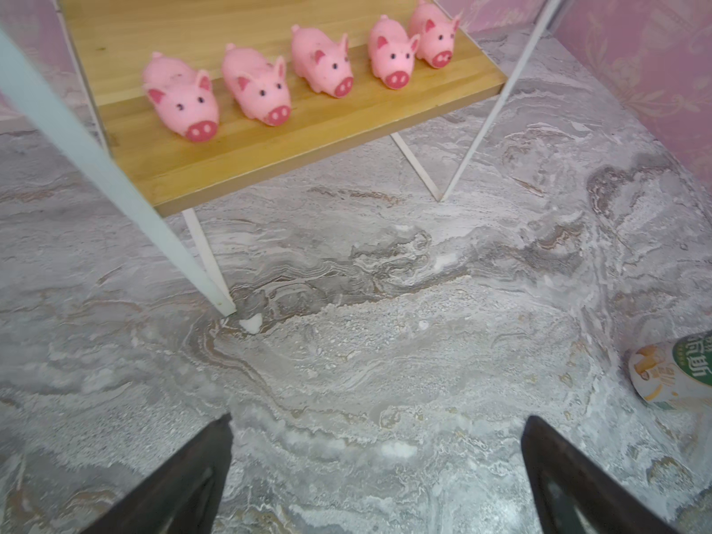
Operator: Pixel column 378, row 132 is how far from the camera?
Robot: 212 millimeters
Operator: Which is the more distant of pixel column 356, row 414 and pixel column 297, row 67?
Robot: Pixel column 356, row 414
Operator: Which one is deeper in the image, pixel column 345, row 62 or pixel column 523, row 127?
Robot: Pixel column 523, row 127
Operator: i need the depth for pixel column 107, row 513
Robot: 65 millimeters
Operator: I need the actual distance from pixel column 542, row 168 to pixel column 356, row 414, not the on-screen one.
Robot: 423 millimeters
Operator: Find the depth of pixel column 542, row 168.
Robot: 439 millimeters
